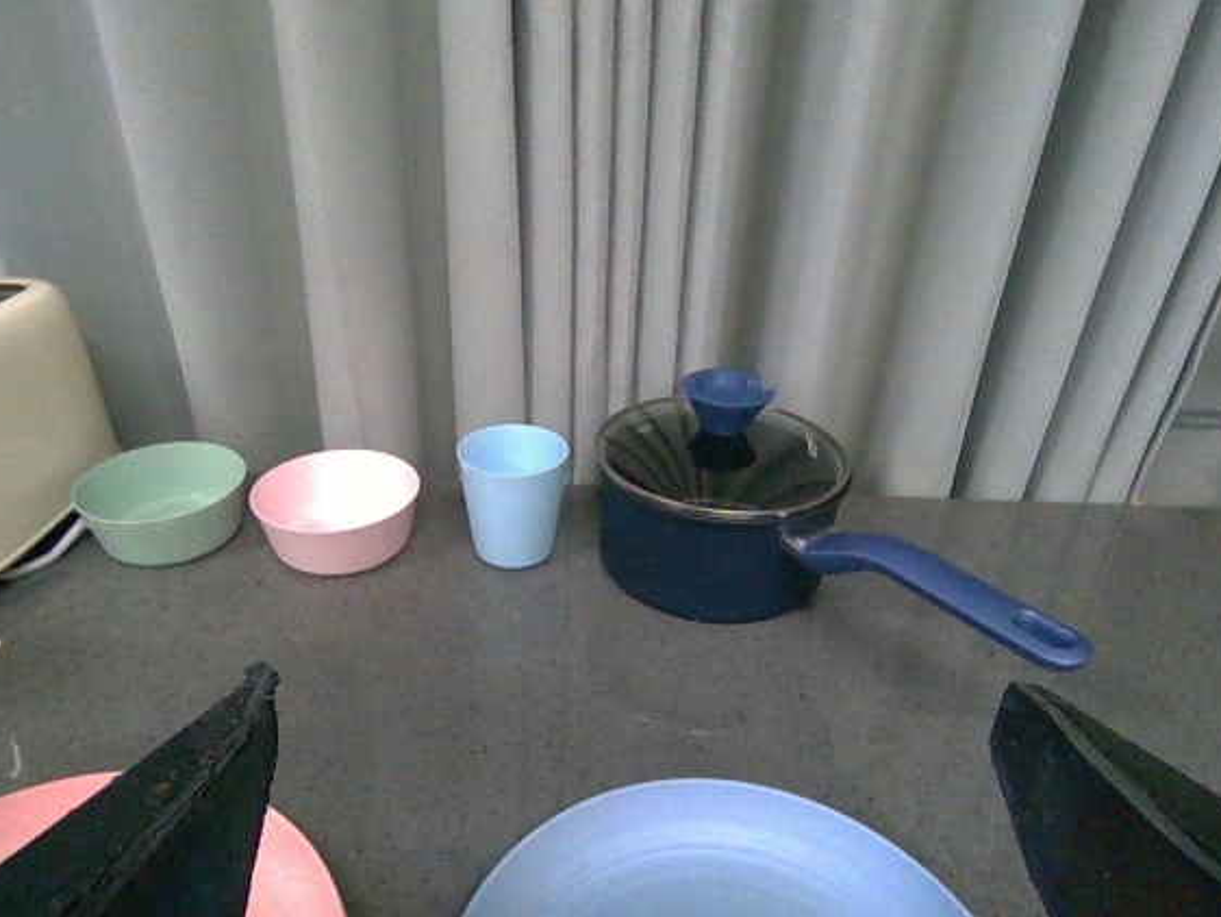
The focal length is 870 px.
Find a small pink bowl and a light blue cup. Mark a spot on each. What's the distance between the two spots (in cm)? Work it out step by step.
Small pink bowl: pixel (335, 511), depth ≈ 65.0 cm
Light blue cup: pixel (513, 492), depth ≈ 56.0 cm
Offset across the image ≈ 13.9 cm
Depth offset = 65.0 - 56.0 = 9.0 cm
Total distance = √(offset across the image² + depth offset²) = √(13.9² + 9.0²) = 16.6 cm
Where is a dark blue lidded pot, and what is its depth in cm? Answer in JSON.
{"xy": [718, 516], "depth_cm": 50.5}
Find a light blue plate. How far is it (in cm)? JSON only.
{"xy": [731, 915], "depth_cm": 37.1}
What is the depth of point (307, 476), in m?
0.65
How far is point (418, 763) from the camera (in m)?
0.45
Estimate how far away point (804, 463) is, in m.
0.56
